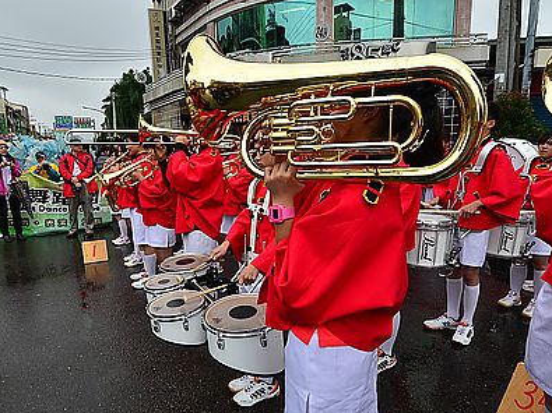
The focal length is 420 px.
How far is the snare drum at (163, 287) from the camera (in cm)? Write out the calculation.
Endpoints: (143, 292), (182, 275)
True size ≈ 35.6 cm
Size in the image = √((182 - 143)² + (292 - 275)²) = 43 px
Distance = focal length × true size / size in the image = 420 × 35.6 / 43 = 347.7 cm
